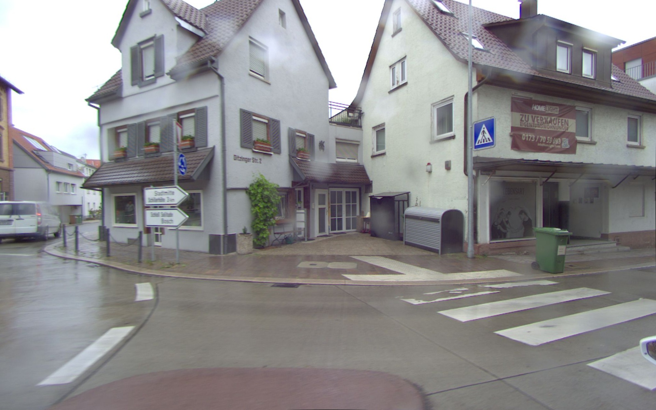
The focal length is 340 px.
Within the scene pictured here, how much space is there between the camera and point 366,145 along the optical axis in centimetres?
1649

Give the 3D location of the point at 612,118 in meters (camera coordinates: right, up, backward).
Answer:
(11.32, 3.45, -13.49)

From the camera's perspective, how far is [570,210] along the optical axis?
1428 cm

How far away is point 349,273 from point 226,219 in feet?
26.2

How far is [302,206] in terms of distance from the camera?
569 inches

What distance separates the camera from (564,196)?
1218 cm

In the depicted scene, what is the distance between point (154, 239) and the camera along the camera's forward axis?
1261 centimetres

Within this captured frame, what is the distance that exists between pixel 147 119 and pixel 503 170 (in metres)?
12.5

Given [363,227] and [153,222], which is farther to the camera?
[363,227]

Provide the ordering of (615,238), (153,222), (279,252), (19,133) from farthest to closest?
(19,133) → (615,238) → (279,252) → (153,222)

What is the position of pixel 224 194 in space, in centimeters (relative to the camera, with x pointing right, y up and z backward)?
(-326, 39, -1037)

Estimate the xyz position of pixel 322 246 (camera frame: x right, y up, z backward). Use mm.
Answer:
(-303, -1327, -11973)

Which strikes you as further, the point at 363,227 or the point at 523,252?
the point at 363,227

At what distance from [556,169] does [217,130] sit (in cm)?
1155

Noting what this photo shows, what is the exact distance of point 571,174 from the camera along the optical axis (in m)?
12.5

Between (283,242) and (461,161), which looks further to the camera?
(283,242)

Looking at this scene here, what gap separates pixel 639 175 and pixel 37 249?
79.8 feet

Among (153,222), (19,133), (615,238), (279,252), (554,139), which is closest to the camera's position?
(153,222)

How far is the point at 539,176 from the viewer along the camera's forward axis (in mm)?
11598

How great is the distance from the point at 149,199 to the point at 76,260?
10.2 ft

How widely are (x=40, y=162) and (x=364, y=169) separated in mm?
39436

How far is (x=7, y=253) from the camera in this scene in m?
14.2

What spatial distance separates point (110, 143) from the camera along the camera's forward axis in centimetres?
1331
